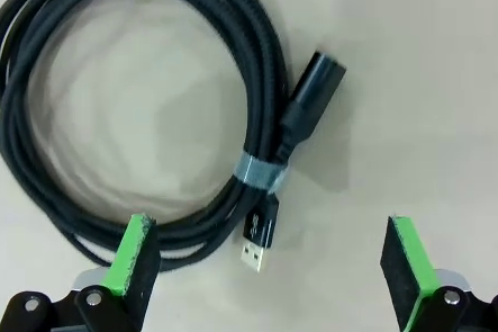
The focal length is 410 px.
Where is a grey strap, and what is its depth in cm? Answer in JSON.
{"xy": [256, 173], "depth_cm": 14.9}
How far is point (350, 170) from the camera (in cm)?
16.7
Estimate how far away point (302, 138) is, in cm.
15.0
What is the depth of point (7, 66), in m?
0.15
